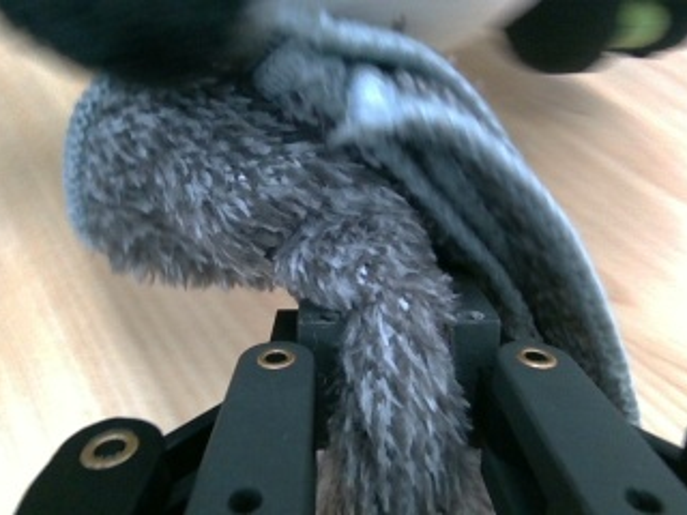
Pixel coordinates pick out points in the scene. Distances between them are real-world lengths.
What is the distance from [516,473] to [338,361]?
0.032 metres

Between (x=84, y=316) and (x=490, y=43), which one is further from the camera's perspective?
(x=490, y=43)

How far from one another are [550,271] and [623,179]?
0.127 metres

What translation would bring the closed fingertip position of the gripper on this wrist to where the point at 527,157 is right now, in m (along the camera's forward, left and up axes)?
(0.086, -0.070, 0.051)

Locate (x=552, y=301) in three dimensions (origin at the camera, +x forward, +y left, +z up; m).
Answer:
(0.095, -0.043, -0.009)

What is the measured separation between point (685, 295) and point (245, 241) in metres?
0.158

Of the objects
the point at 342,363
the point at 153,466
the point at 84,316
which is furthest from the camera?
the point at 84,316

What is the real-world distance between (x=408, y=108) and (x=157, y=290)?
0.133 meters

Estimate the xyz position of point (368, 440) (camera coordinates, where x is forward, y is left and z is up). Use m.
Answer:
(0.072, -0.004, -0.028)

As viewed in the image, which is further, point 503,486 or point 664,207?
point 664,207

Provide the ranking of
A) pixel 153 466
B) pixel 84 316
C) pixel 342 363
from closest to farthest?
1. pixel 153 466
2. pixel 342 363
3. pixel 84 316

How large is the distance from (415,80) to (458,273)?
0.122 feet

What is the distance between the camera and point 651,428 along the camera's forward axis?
0.144m

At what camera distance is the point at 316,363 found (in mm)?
81

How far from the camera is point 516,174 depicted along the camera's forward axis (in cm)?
8.5

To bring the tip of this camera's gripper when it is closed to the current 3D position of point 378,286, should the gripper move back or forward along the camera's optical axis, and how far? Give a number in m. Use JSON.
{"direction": "back", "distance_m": 0.033}

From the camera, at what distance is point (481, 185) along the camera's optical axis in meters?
0.088

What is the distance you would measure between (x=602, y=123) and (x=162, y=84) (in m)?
0.192

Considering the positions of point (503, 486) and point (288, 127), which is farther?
point (288, 127)

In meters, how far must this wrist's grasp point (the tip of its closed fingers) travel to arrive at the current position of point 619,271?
0.109

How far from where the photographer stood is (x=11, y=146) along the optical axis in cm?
22.1

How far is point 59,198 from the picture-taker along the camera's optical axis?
204 mm

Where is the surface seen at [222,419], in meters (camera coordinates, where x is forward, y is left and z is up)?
(0.060, 0.016, -0.021)

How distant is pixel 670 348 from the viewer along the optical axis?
155 mm

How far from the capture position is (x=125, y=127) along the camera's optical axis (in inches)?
3.52

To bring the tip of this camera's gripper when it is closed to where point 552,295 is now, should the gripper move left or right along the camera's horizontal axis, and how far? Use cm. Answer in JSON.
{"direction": "right", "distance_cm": 3.5}

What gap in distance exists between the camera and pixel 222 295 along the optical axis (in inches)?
6.85
